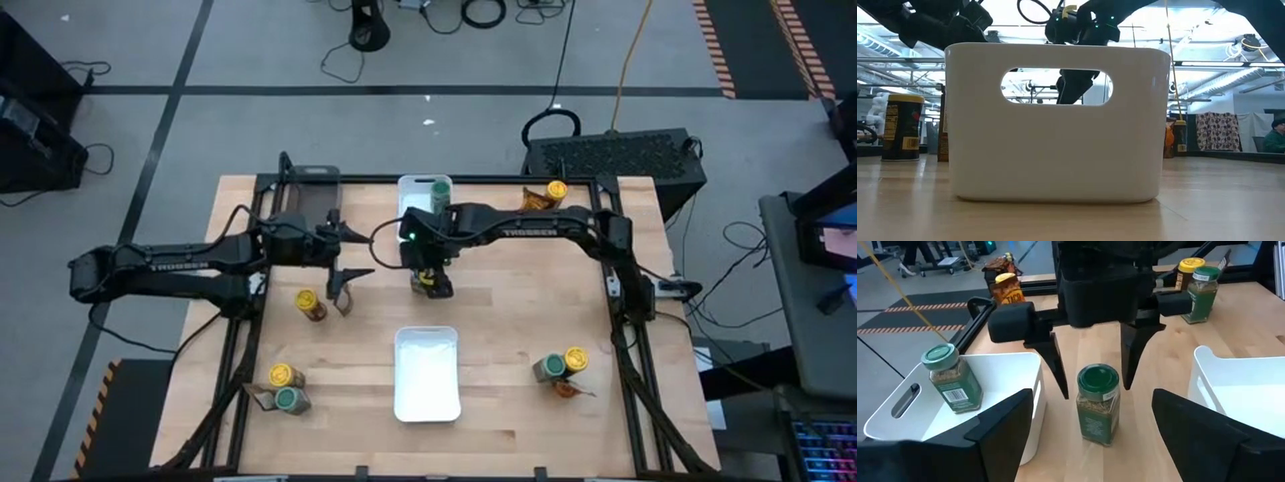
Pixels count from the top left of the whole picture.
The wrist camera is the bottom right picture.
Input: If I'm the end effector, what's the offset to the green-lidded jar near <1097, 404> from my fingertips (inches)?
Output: right: 0.6; down: 2.5; forward: 4.2
